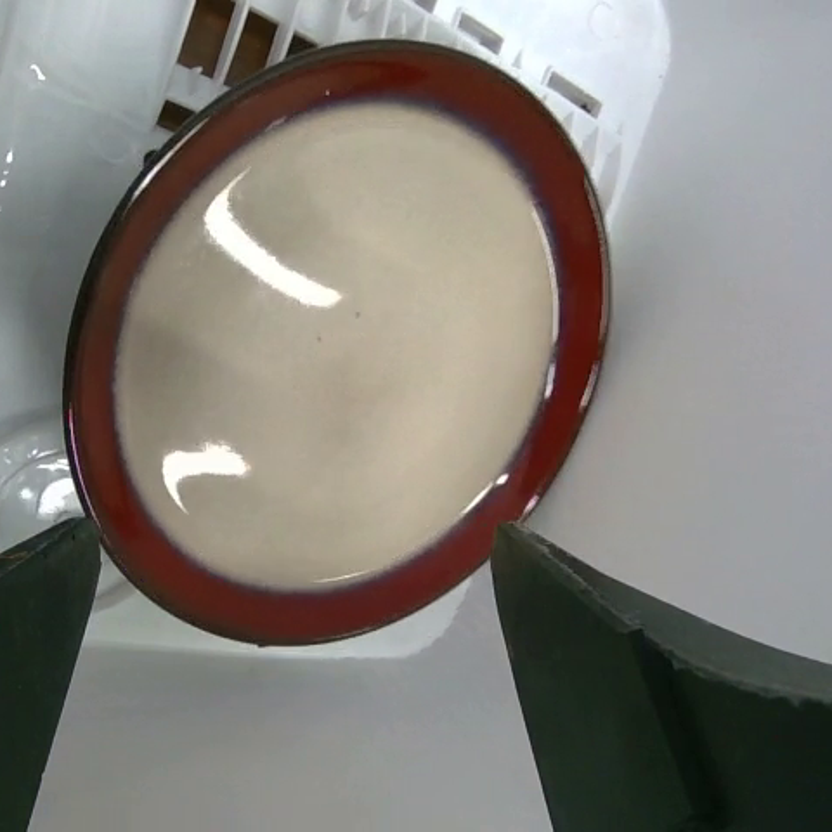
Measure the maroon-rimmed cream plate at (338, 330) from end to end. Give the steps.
Actual size ≈ 20.0 cm
Edges: (177, 614), (494, 70)
Size in the image = √((494 − 177)² + (614 − 70)²) = 630 px
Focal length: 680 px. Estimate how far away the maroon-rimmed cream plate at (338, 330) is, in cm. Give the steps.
Depth = focal length × actual size / size in the image = 680 × 20.0 / 630 = 21.6 cm
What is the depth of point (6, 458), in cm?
21.6
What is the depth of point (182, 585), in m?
0.228
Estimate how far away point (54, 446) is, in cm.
22.2
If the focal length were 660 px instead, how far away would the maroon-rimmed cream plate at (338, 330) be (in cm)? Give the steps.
Depth = focal length × actual size / size in the image = 660 × 20.0 / 630 = 21.0 cm
